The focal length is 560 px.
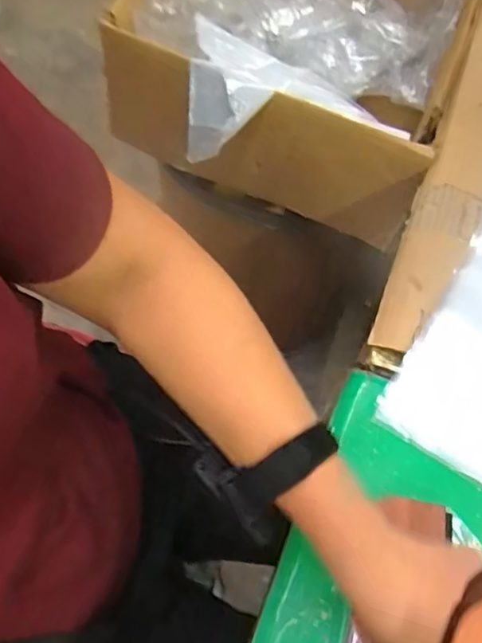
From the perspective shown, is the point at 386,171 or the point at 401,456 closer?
the point at 401,456

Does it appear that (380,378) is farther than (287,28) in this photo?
No

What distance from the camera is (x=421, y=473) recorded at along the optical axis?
40.7cm

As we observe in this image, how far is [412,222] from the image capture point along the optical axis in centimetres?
51.5

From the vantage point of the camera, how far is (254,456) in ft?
1.07

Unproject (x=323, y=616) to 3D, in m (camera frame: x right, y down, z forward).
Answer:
(0.056, 0.194, 0.368)

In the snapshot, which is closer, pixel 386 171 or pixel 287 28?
pixel 386 171

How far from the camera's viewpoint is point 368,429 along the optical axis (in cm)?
42.8

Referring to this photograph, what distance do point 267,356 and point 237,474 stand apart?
0.260 ft

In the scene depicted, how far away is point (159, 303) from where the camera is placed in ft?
1.01

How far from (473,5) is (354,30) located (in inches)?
5.38

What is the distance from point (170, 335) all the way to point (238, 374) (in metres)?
0.04

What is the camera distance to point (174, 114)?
0.63 m

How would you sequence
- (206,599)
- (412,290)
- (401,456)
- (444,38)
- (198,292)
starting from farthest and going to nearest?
1. (444,38)
2. (206,599)
3. (412,290)
4. (401,456)
5. (198,292)

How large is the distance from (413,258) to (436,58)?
34.6 centimetres

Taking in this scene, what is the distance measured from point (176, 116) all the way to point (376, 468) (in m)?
0.43

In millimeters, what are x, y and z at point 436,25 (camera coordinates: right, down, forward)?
(235, -352, 654)

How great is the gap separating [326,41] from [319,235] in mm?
235

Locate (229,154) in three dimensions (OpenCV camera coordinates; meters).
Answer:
(-0.011, -0.188, 0.635)

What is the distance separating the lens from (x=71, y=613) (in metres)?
0.36

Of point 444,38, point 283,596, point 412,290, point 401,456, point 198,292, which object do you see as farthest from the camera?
point 444,38

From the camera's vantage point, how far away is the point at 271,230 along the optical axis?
760mm

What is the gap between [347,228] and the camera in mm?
651
